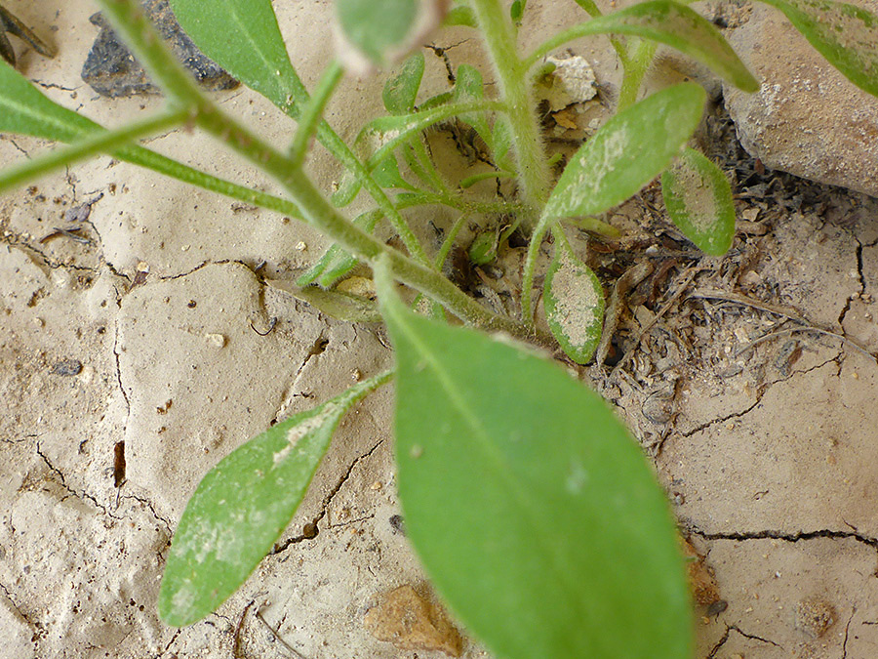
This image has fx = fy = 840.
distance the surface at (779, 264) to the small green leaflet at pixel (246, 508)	9 cm
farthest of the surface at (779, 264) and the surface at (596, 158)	the surface at (779, 264)
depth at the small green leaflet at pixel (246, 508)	10 cm
